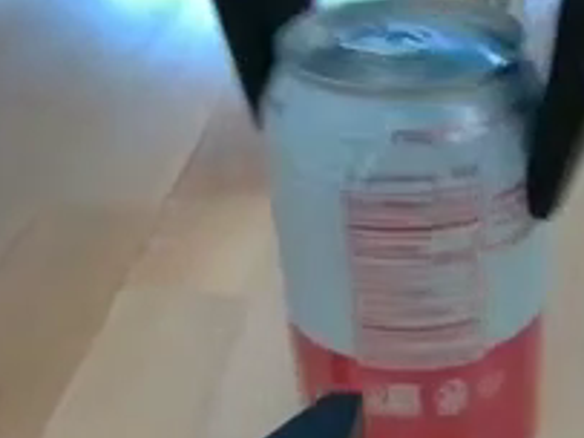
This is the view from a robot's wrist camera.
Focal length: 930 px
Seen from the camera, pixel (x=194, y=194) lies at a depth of 0.386 m.
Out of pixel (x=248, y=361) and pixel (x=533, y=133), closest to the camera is pixel (x=533, y=133).
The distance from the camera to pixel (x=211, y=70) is 0.474 m.
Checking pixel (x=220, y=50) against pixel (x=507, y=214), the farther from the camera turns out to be pixel (x=220, y=50).
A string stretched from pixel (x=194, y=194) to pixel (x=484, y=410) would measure 0.198 m.
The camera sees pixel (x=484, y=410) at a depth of 0.214 m.
